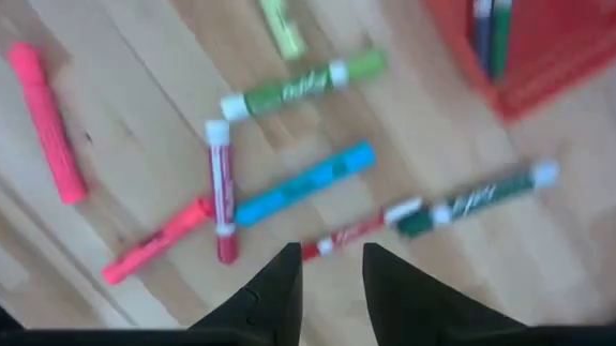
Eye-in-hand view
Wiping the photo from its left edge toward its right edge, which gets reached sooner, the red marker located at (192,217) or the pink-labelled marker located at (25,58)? the pink-labelled marker
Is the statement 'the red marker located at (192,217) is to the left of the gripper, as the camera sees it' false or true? true
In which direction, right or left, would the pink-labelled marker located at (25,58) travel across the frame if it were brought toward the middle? right
